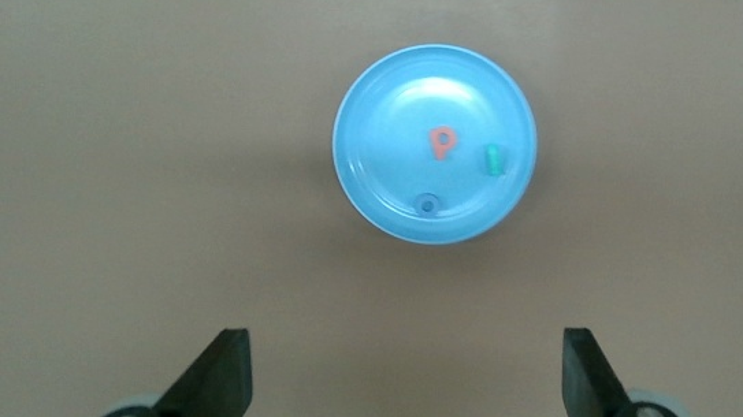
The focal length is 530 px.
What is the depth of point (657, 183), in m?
0.56
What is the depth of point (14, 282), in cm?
54.7
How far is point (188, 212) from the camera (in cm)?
54.4
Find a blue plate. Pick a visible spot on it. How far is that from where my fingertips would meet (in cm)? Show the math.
Where the fingertips would meet: pixel (408, 340), depth ≈ 16.4 cm
Blue plate: pixel (435, 141), depth ≈ 53.9 cm
Forward = object depth − fingertip depth = 53.9 − 16.4 = 37.5 cm
Right of the fingertips ≈ 0.4 cm
Down from the fingertips ≈ -6.1 cm
Total distance = √(forward² + right² + down²) = √(37.5² + 0.4² + (-6.1)²) = 38.0 cm
